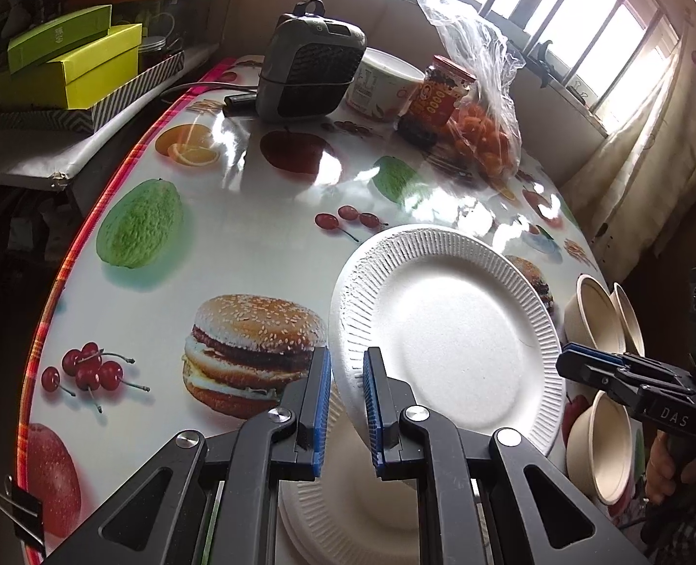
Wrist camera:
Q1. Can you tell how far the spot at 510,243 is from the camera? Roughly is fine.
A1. about 14 in

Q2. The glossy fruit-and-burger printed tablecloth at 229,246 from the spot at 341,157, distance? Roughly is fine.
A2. about 7 in

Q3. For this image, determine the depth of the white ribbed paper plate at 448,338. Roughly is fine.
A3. about 6 in

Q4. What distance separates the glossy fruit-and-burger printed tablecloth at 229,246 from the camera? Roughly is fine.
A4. about 8 in

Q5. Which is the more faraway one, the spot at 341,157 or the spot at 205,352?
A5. the spot at 341,157

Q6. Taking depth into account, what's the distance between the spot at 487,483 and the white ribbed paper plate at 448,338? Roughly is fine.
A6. about 4 in

